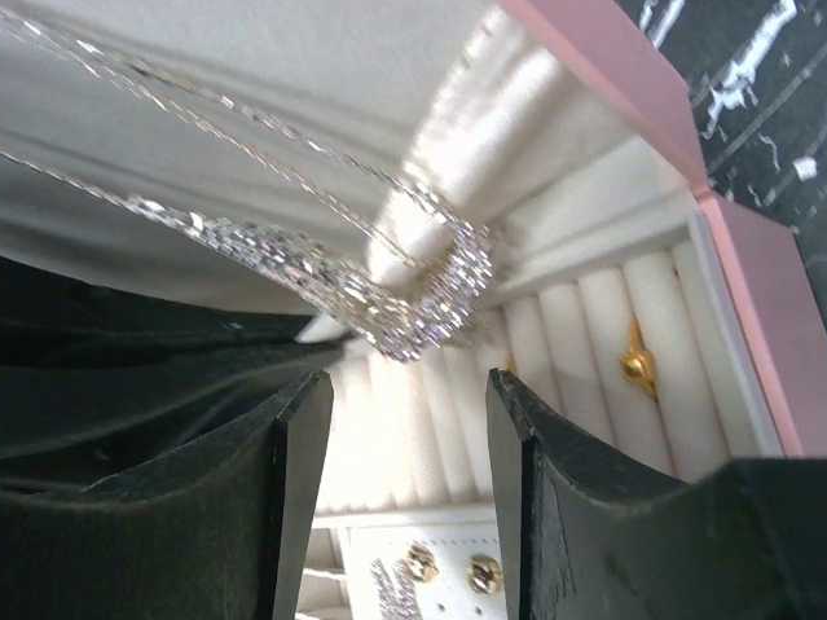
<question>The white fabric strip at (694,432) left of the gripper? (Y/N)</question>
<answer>N.</answer>
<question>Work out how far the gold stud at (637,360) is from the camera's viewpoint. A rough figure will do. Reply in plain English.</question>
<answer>14 centimeters.</answer>
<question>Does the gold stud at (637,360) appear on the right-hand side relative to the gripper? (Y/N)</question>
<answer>Y.</answer>
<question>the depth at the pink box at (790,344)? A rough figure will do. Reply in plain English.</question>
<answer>Estimated at 13 centimeters.</answer>
